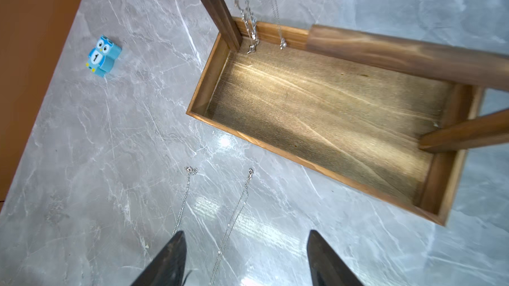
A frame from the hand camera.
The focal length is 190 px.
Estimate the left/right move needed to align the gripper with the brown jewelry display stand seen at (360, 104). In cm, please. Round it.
right: 14 centimeters
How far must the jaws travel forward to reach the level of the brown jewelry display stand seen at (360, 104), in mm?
166 millimeters
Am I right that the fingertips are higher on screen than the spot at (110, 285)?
yes
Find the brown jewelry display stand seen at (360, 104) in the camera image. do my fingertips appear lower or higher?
lower
